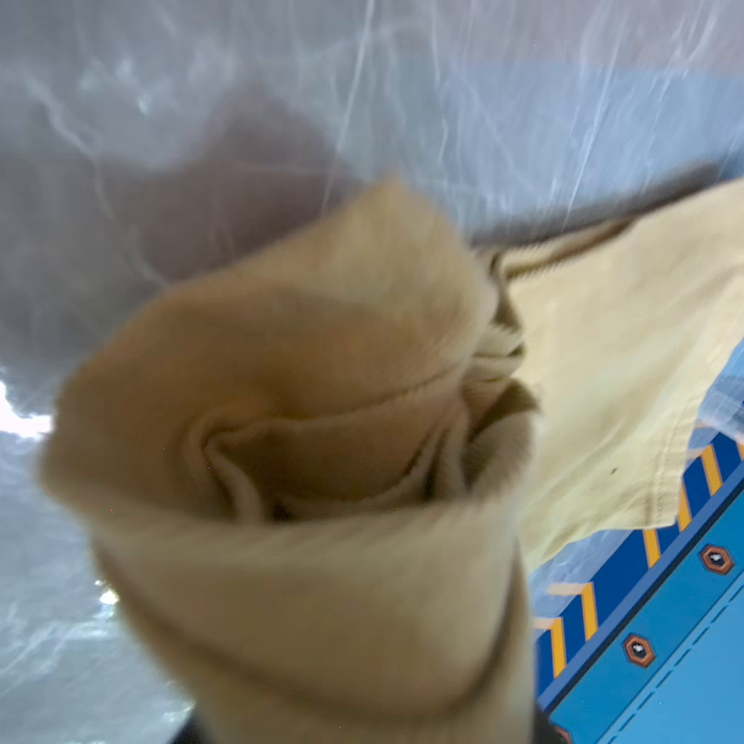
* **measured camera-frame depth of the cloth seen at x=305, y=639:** 61 mm.
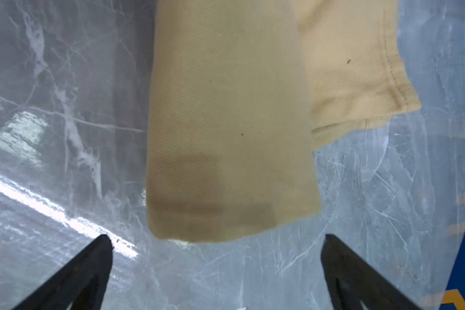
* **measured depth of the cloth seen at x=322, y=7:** 194 mm.
